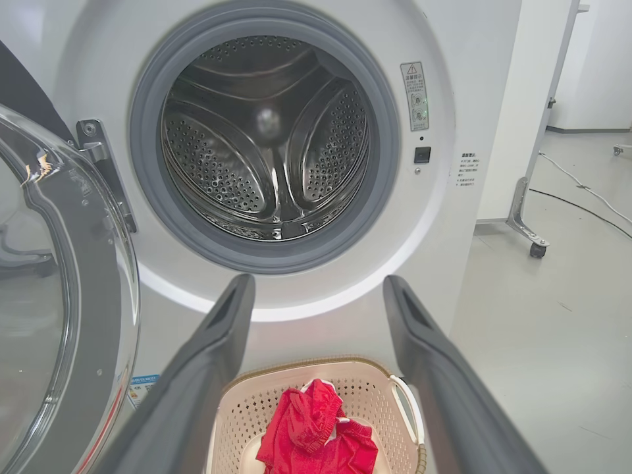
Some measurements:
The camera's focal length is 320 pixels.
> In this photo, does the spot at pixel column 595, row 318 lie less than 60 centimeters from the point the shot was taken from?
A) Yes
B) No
B
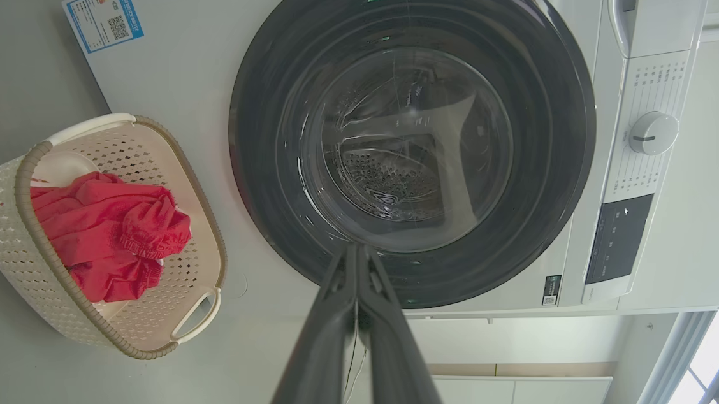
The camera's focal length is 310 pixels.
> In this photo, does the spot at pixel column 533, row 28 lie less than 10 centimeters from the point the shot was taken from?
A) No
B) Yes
A
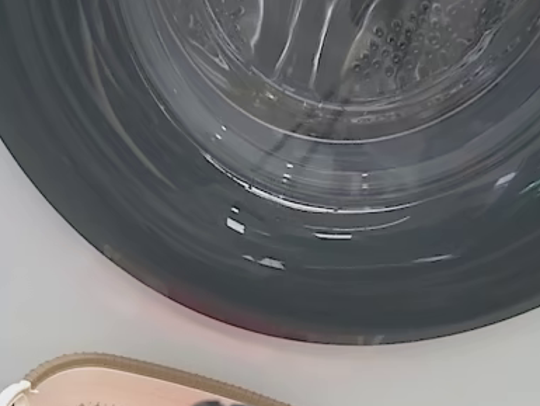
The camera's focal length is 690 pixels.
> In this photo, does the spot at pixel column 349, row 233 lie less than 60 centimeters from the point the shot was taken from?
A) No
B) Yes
B
